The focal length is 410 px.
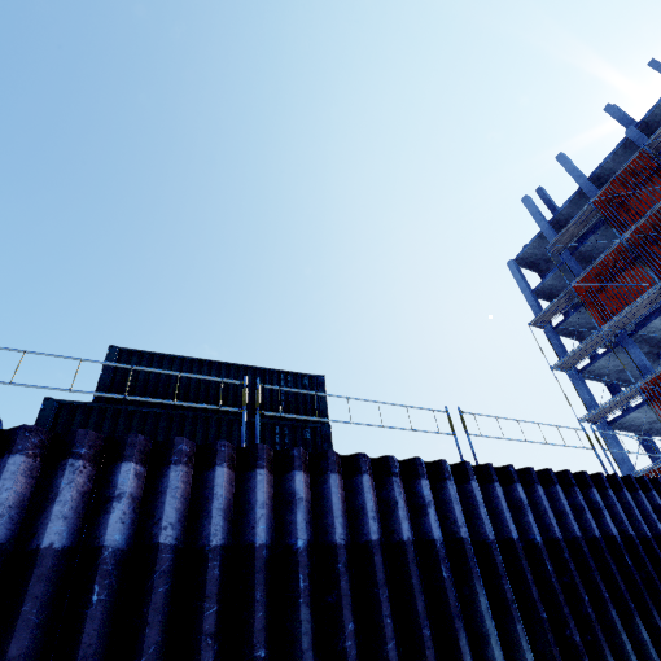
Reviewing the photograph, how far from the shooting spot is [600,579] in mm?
6172

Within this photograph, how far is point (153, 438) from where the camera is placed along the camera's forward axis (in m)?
8.87

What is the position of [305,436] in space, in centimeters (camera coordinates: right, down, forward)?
(-59, 263, 1019)

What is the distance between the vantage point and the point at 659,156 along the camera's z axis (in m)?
24.4

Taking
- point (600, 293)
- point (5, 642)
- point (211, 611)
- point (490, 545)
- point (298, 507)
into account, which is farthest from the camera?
point (600, 293)

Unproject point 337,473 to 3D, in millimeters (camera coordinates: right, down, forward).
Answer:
(115, 1999, 5676)

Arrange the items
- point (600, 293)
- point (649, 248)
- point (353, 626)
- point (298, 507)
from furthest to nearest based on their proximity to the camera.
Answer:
point (600, 293) > point (649, 248) > point (298, 507) > point (353, 626)

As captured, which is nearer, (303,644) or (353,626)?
(303,644)

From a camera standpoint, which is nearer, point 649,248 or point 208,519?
point 208,519

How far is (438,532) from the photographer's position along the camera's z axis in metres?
5.64

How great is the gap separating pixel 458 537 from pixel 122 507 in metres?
4.38

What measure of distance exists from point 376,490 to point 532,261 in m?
34.8

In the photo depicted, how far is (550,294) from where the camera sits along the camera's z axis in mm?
32642

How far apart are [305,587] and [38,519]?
110 inches

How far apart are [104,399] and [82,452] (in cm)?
650

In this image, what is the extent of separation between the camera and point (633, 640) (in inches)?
229

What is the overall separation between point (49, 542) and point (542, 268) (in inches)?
1544

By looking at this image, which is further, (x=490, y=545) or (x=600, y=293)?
(x=600, y=293)

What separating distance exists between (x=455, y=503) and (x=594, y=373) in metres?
26.7

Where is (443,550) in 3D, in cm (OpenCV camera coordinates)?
(158, 306, 552)

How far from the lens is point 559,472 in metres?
7.58

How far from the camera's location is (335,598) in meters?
4.65

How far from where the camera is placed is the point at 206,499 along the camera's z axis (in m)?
4.85
